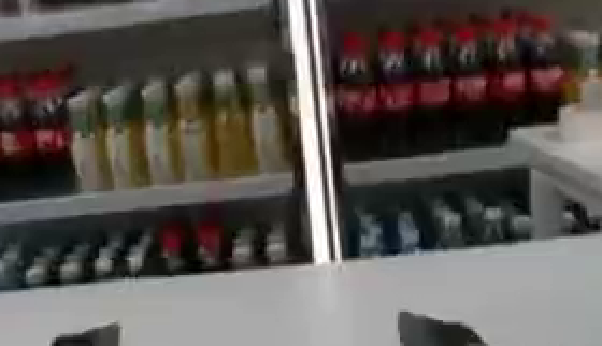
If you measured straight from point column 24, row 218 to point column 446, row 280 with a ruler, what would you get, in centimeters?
Around 103.7 cm, point to point.
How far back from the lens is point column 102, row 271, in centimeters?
Maybe 141.2 cm.
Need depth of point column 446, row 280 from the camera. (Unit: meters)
Maybe 0.589 m.
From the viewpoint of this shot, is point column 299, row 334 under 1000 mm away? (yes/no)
yes
